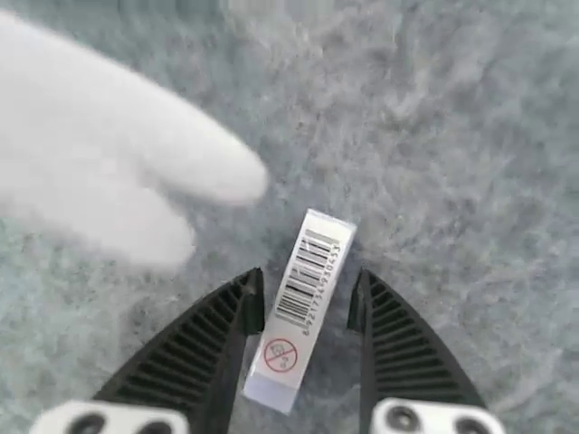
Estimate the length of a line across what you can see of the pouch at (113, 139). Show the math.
Physical span ~ 6.4 cm
Edge pixels: (66, 239), (144, 77)
Span in the image = sqrt((144 - 66)**2 + (239 - 77)**2) = 180 px
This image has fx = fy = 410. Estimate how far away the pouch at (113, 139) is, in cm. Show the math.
Distance from the camera = focal length * physical span / span in the image = 410 * 6.4 / 180 = 14.6 cm
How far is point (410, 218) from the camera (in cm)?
13.5
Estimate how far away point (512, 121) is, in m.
0.135
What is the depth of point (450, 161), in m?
0.136
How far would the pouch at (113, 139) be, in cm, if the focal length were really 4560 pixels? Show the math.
Distance from the camera = focal length * physical span / span in the image = 4560 * 6.4 / 180 = 162.1 cm
